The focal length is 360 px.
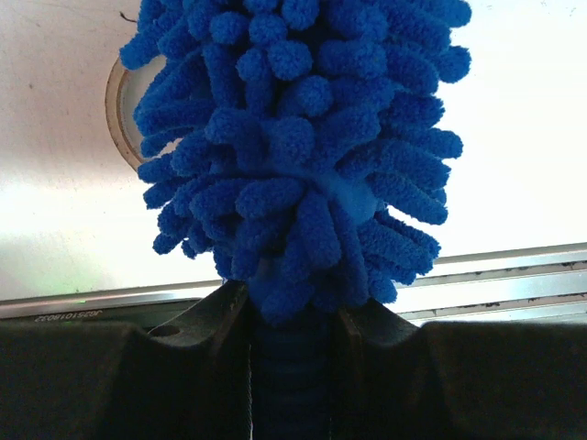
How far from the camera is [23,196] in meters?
0.22

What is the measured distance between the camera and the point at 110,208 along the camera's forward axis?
22.9 cm

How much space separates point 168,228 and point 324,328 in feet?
0.18

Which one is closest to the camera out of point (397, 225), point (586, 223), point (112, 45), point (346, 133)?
point (346, 133)

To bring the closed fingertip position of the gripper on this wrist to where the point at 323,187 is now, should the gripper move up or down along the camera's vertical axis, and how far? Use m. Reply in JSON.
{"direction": "up", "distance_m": 0.026}

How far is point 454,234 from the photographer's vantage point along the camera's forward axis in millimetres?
258

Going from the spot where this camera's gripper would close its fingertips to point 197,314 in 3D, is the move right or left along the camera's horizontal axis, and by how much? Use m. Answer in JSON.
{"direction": "left", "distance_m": 0.021}

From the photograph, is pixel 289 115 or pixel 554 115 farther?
pixel 554 115

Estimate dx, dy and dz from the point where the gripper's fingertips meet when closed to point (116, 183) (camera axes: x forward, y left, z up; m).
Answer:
(0.075, 0.109, 0.040)

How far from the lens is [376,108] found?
0.285 feet

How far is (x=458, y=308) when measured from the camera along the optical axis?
285 mm

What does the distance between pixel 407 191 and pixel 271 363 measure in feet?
0.19

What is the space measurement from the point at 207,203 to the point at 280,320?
0.04 metres

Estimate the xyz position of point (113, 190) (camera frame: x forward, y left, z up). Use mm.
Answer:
(225, 114, 19)

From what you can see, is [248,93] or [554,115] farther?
[554,115]

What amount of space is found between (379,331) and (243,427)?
0.157 ft

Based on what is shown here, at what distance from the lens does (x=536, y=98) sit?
22.7cm

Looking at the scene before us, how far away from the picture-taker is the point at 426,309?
0.28 metres

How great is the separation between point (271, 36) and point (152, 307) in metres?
0.22

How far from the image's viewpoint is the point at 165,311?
0.824ft

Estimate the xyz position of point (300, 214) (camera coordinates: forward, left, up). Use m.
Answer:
(0.088, -0.002, 0.001)

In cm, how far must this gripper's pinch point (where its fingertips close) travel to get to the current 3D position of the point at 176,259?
12.6

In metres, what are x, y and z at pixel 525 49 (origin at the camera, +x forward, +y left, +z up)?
(0.215, -0.140, 0.103)

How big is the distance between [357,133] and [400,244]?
34 millimetres

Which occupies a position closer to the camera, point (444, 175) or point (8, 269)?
point (444, 175)

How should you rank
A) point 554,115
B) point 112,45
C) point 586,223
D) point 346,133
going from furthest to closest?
1. point 586,223
2. point 554,115
3. point 112,45
4. point 346,133

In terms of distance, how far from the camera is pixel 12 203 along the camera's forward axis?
0.22m
